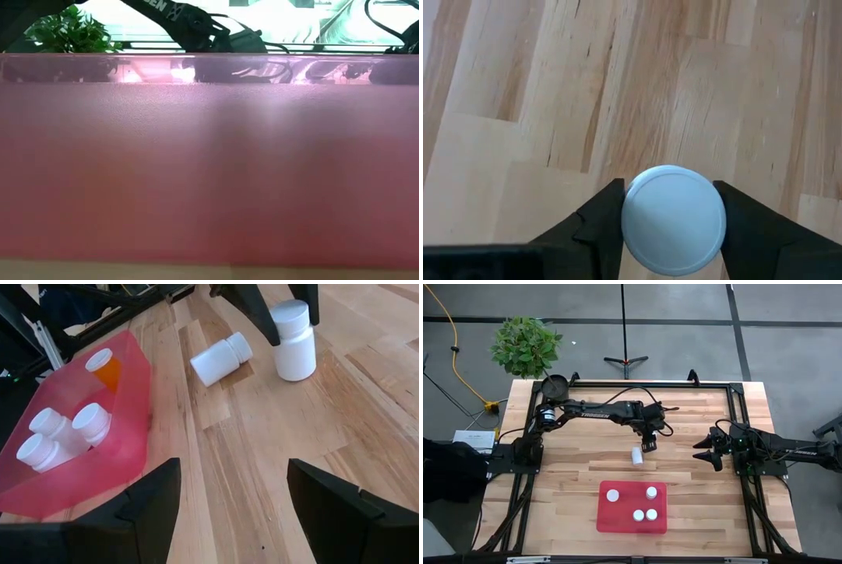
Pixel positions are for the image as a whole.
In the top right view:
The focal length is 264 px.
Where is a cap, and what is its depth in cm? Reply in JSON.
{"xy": [673, 220], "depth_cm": 8.7}
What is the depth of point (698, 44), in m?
0.168
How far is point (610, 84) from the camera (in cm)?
16.2
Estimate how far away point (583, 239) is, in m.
0.060
